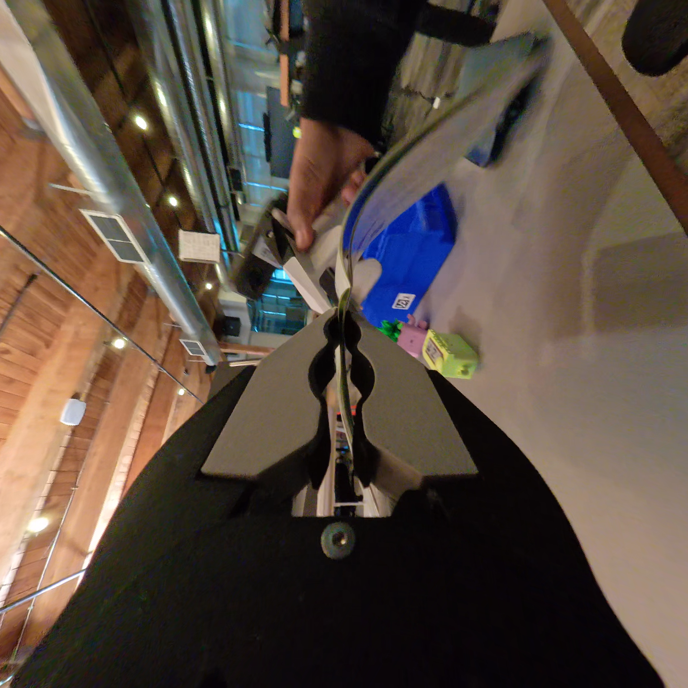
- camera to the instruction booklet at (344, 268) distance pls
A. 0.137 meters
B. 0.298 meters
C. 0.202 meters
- A.
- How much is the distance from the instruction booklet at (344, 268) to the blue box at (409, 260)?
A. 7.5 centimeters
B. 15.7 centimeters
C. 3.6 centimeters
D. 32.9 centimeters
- D.
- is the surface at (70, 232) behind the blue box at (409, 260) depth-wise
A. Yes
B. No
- A.
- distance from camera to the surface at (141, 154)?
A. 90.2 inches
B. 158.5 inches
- B.
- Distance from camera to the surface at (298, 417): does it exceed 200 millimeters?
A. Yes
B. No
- B.
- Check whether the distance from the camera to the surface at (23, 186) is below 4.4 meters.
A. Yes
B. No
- A.
